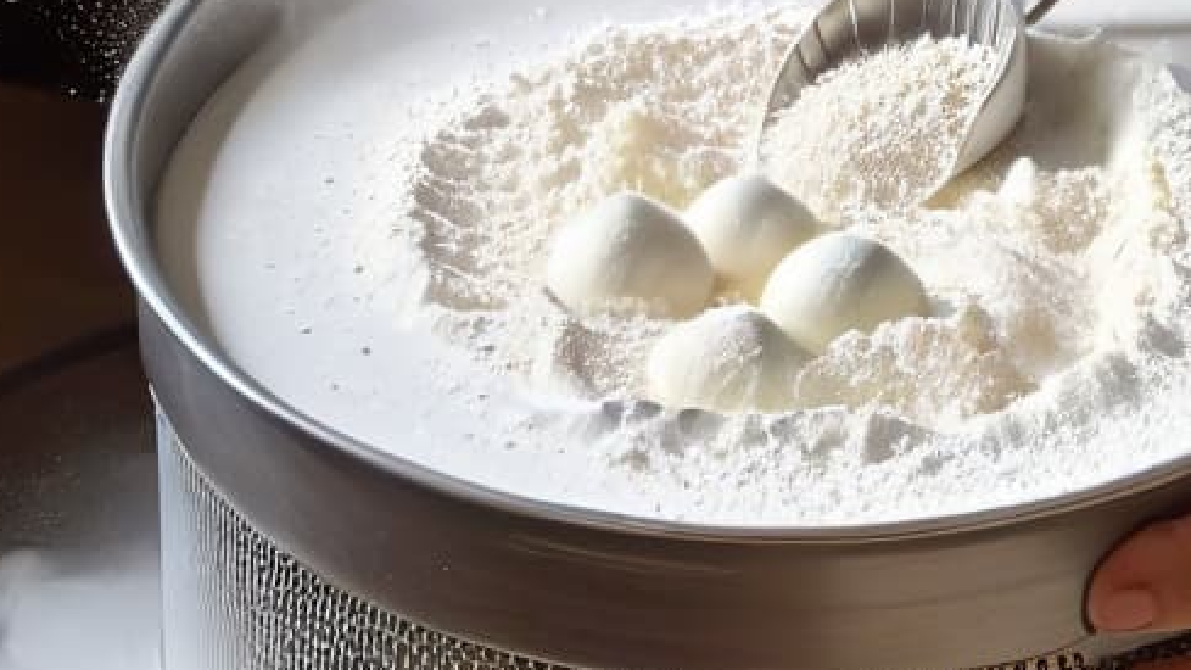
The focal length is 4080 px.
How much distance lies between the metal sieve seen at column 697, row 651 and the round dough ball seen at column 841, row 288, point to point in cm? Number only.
9.3
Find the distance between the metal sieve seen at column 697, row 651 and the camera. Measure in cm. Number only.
71.3
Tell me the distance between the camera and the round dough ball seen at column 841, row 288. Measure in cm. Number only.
77.6
